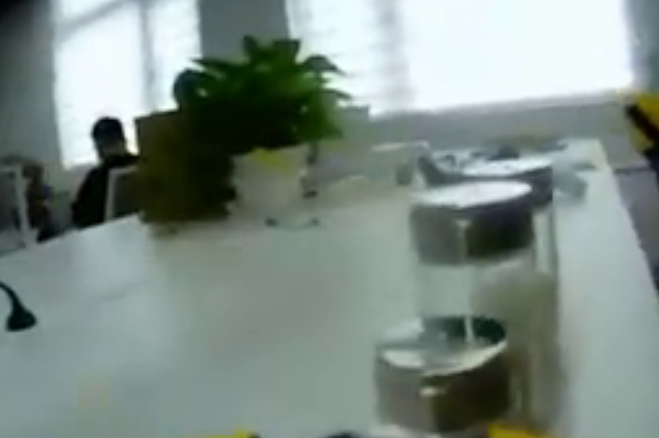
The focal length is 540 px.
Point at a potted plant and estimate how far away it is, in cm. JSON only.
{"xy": [263, 104], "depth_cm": 107.2}
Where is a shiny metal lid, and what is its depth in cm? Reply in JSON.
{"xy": [465, 221], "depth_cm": 21.8}
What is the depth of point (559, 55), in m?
2.360
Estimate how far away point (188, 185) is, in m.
1.137
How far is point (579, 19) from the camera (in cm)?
228.5
